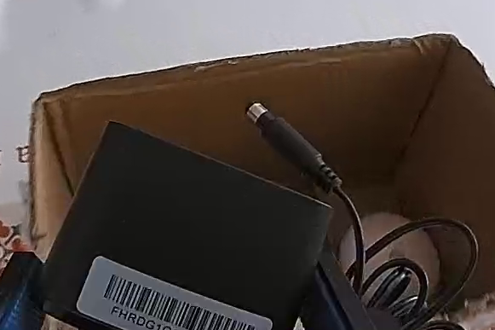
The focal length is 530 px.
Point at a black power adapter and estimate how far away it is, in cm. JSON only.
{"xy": [184, 259], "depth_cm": 9.9}
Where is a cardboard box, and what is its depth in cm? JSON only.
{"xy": [416, 132], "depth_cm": 32.4}
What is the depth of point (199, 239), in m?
0.10
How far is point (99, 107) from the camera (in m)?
0.26
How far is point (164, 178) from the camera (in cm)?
10.4
